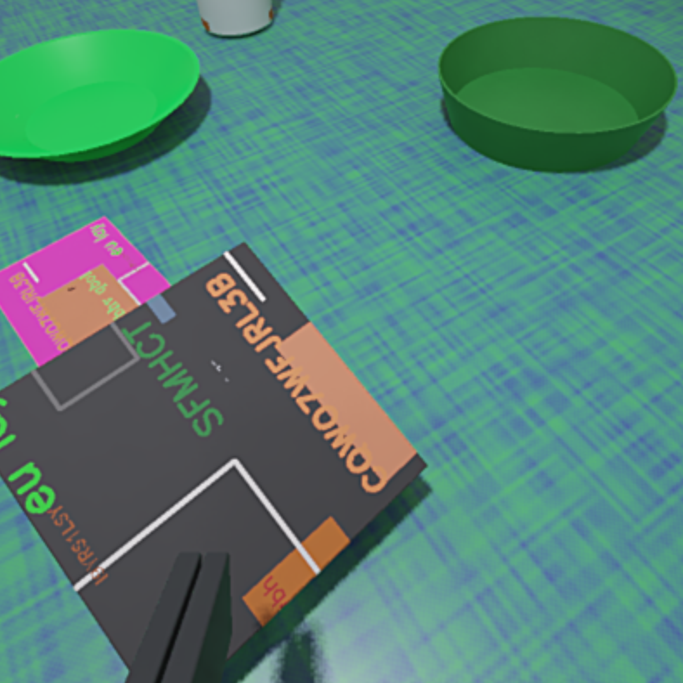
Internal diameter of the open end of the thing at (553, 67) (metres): 0.121
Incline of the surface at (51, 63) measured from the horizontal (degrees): 38
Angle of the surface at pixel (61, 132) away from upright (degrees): 90
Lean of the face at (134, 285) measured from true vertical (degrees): 90
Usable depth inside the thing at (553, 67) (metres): 0.028
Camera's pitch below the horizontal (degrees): 54
